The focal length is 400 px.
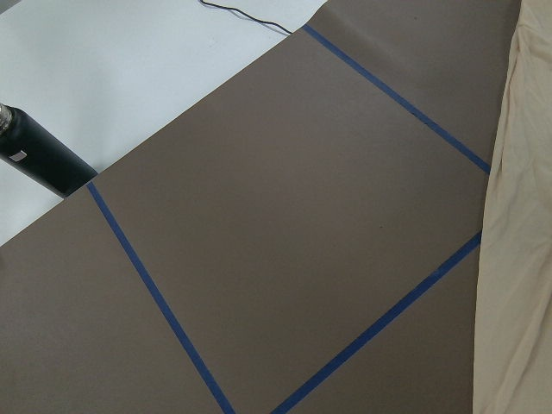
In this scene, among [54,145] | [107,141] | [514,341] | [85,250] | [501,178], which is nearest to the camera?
[514,341]

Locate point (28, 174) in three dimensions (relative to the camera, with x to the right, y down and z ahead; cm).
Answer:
(-36.6, -5.1, 59.3)

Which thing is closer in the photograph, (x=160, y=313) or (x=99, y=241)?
(x=160, y=313)

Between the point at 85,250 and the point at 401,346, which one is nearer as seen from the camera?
the point at 401,346

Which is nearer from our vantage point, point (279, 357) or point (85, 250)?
point (279, 357)

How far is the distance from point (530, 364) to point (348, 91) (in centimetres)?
38.5

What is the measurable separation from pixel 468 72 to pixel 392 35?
0.397 ft

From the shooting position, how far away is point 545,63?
0.518 metres

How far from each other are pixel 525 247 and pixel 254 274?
0.300 meters

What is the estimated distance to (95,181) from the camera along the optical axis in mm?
573

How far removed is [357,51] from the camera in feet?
1.908

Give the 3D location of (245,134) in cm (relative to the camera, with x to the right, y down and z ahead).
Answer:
(-4.3, -10.5, 55.9)

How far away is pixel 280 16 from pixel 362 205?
0.487m

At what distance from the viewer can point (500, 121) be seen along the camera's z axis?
1.629 ft

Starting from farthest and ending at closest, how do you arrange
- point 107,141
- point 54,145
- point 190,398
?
point 107,141, point 54,145, point 190,398

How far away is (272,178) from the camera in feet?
1.718

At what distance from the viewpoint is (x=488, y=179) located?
1.544ft

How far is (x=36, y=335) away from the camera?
0.494 metres

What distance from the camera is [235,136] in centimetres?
56.0

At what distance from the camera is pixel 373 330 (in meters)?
0.428

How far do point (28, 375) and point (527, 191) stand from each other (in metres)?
0.621

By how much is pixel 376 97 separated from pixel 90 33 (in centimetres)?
67.0

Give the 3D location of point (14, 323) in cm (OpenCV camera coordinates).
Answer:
(-33.2, 14.4, 50.6)
